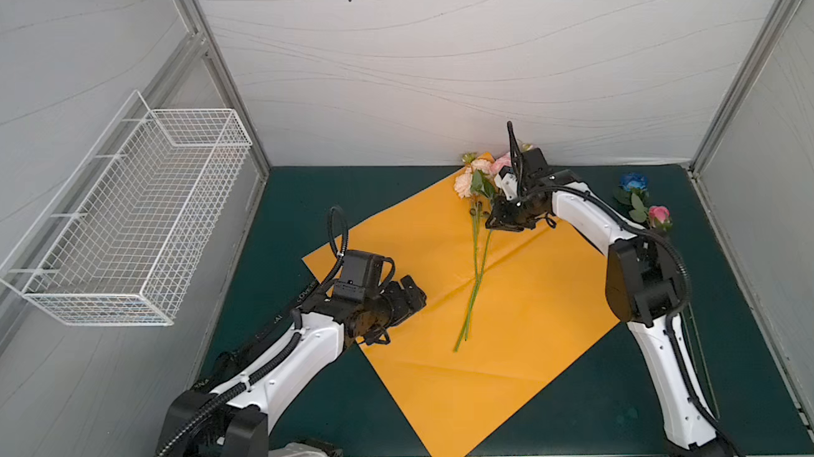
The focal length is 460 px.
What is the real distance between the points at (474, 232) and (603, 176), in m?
0.402
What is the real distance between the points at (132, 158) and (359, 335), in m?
0.469
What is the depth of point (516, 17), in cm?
93.8
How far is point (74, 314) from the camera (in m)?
0.583
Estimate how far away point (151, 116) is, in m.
0.773
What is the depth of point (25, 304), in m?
0.550
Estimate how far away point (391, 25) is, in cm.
96.5
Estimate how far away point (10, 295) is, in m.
0.540
